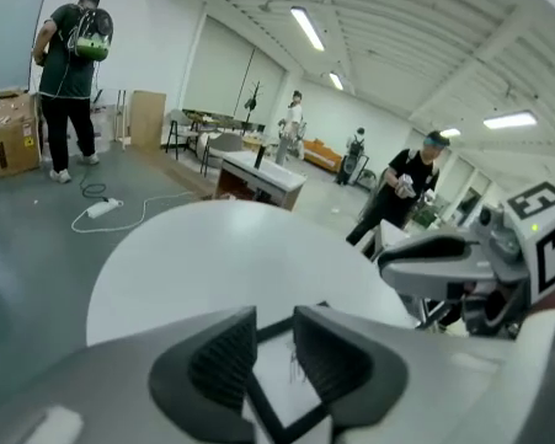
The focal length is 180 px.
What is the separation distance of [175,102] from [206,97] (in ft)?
2.665

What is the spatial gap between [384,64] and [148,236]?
449.5 centimetres

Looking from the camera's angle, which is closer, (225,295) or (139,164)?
(225,295)

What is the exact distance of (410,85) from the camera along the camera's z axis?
2.863 meters

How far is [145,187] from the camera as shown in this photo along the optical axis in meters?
1.446

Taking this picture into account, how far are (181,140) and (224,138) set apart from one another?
1729 mm

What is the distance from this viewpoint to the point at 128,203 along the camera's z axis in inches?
47.14

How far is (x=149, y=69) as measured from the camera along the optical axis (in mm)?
1964

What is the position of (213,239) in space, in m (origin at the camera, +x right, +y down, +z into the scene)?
(-0.115, 0.032, 0.322)

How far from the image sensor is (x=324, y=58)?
353.0cm

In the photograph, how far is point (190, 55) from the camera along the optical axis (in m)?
2.338

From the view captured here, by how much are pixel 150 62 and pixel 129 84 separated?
0.482 meters

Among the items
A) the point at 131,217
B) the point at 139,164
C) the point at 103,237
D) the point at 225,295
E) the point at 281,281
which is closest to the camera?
the point at 225,295

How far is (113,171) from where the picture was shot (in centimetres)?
146.9

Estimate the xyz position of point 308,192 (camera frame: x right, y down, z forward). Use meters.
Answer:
(0.641, -0.612, 3.778)

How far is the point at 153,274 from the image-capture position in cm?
22.0

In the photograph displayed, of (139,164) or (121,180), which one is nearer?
(121,180)

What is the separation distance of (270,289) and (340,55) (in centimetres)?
476.3

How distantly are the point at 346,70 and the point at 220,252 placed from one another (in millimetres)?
5122

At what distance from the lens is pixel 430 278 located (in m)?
0.134

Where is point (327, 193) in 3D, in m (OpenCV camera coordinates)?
(1.166, -0.649, 4.163)

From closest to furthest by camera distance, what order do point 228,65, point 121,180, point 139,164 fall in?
point 121,180 → point 139,164 → point 228,65

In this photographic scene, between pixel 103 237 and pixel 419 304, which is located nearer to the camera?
pixel 103 237
